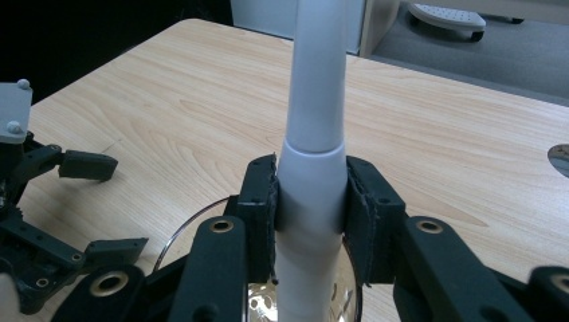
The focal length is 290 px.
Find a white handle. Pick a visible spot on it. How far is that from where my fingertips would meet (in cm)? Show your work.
Where the fingertips would meet: pixel (307, 177), depth ≈ 11.2 cm
White handle: pixel (312, 167), depth ≈ 8.3 cm
Ahead = object depth − fingertip depth = 8.3 − 11.2 = -2.9 cm
Right of the fingertips ≈ -0.1 cm
Down from the fingertips ≈ -0.5 cm
Total distance = √(ahead² + right² + down²) = √((-2.9)² + (-0.1)² + (-0.5)²) = 2.9 cm
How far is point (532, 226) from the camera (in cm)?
21.9
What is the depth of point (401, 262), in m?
0.071
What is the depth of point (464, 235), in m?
0.217
